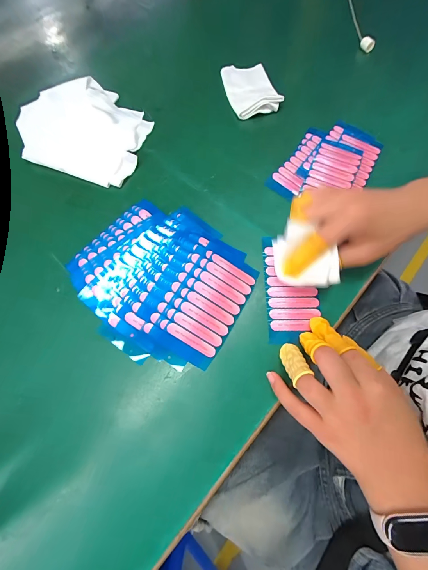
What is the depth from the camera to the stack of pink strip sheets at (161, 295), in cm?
26.9
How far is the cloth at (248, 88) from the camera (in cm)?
37.2
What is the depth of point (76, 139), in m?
0.331
